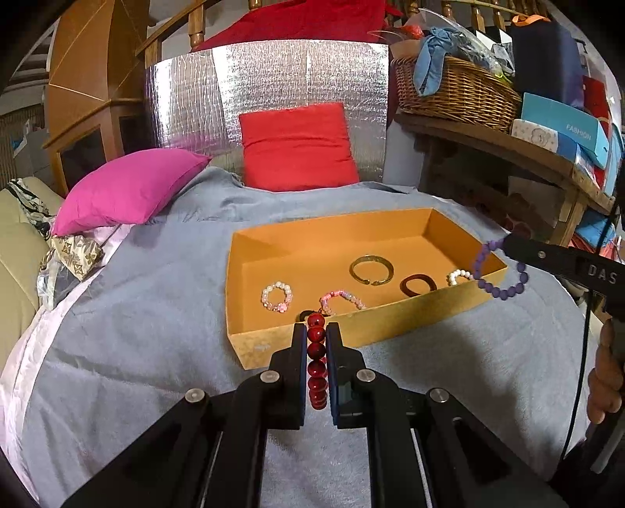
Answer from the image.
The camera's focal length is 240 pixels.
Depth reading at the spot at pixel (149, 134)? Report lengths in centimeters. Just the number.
71.7
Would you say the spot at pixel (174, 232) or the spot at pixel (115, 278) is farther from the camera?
spot at pixel (174, 232)
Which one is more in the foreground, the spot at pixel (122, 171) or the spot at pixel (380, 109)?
spot at pixel (122, 171)
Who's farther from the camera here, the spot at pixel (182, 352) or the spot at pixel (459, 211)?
spot at pixel (459, 211)
